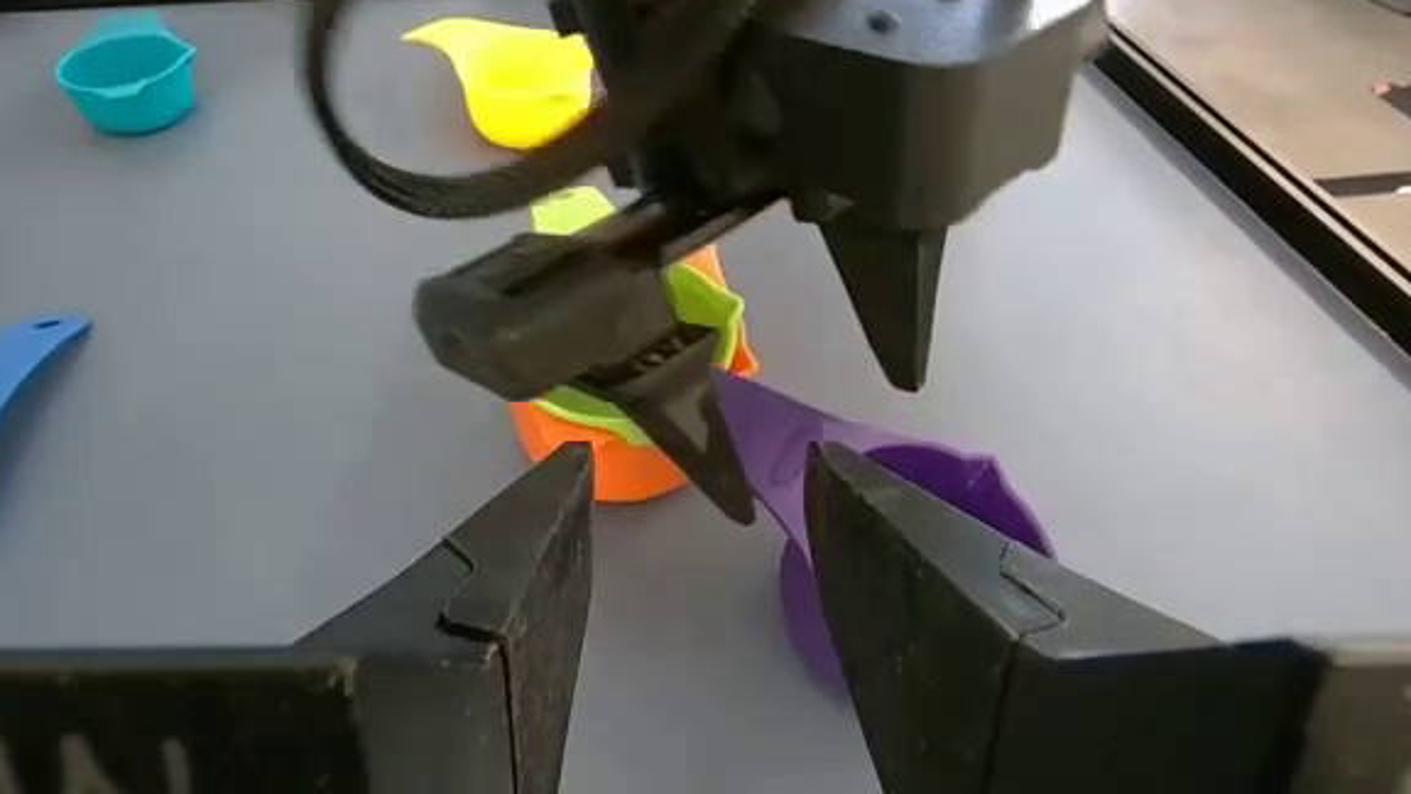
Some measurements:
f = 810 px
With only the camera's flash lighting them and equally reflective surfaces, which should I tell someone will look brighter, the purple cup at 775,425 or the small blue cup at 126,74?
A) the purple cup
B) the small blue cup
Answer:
A
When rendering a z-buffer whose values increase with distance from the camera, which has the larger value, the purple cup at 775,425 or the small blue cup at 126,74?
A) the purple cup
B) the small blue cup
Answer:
B
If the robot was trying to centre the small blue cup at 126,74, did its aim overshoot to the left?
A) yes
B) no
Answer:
B
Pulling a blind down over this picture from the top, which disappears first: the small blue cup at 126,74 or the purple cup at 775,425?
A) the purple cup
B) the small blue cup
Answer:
B
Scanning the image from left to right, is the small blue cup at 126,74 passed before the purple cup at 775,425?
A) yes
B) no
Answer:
A
